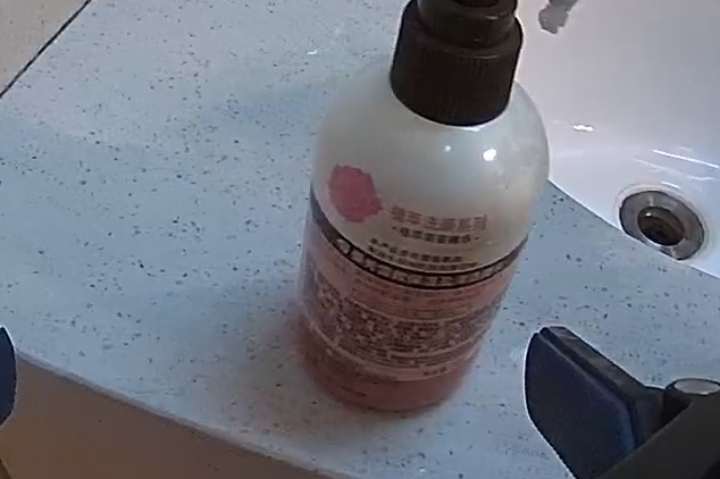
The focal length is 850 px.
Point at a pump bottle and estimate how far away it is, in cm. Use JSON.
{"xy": [424, 215], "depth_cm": 18.0}
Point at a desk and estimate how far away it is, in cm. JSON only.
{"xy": [156, 101], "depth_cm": 33.6}
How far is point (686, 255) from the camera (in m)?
0.50
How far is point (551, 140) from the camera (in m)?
0.54
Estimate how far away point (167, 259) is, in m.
0.28
